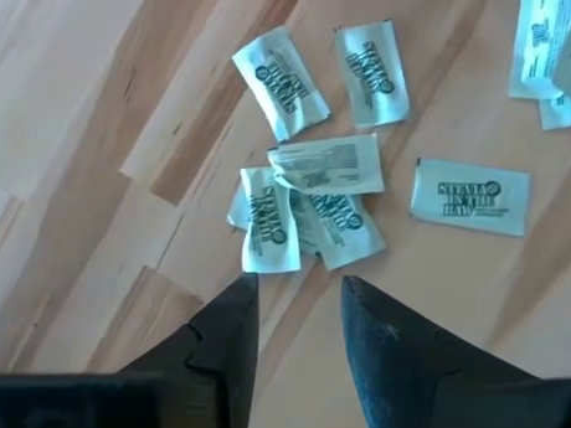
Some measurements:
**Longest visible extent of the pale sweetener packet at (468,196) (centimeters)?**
Roughly 6.3 cm.

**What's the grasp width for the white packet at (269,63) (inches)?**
It measures about 1.4 in.

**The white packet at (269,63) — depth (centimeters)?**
Roughly 24.0 cm.

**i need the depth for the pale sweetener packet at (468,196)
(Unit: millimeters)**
Maybe 225 mm.

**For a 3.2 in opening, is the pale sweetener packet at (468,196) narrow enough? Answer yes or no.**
Yes.

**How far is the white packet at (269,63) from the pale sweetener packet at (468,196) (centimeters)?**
That's roughly 13.8 cm.

